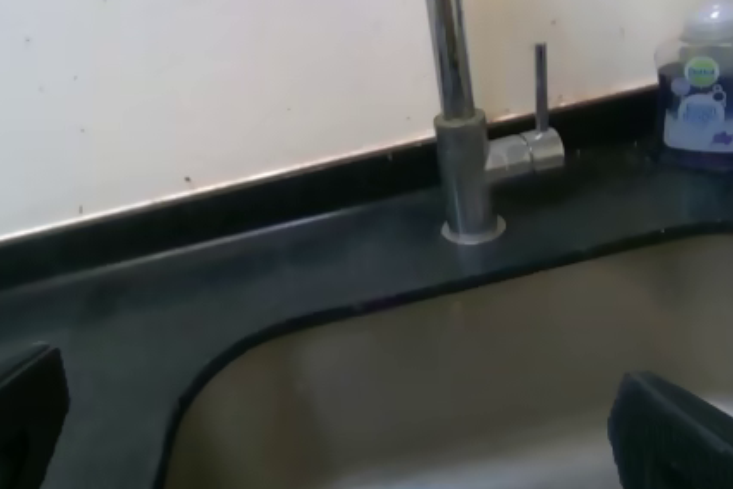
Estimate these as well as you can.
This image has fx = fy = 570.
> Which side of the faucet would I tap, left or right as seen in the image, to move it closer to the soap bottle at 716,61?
left
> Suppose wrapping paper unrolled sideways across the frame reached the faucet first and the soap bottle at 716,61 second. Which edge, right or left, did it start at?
left
